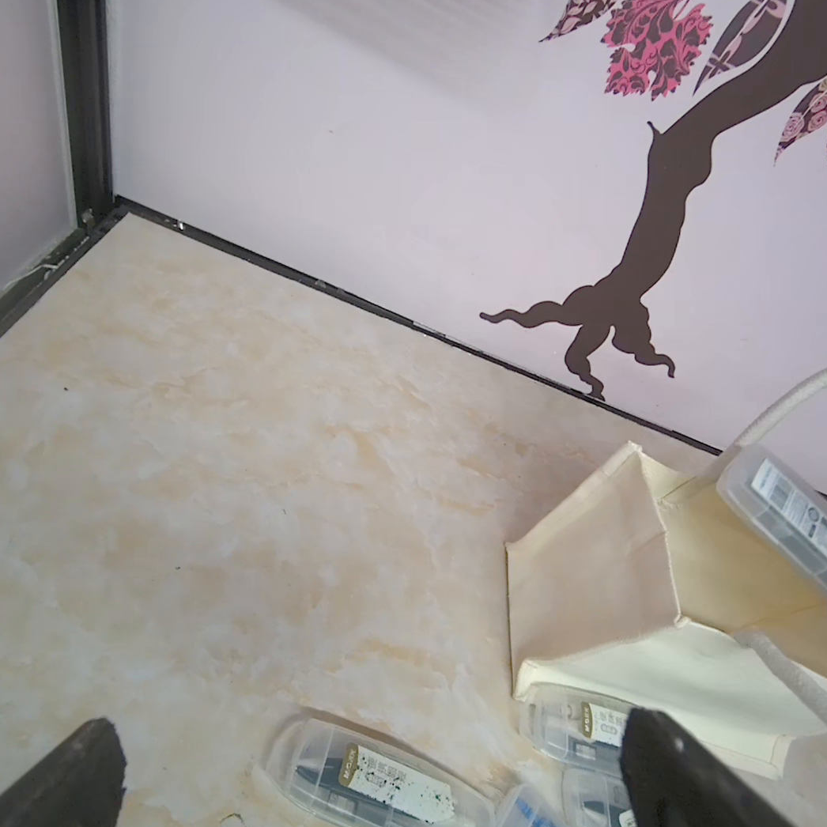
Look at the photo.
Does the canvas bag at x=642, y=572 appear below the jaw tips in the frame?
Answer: No
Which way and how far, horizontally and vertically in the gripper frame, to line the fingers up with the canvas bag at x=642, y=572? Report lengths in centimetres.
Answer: Right: 16.6 centimetres, then down: 11.6 centimetres
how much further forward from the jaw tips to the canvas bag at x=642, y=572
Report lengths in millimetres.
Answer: 191 millimetres
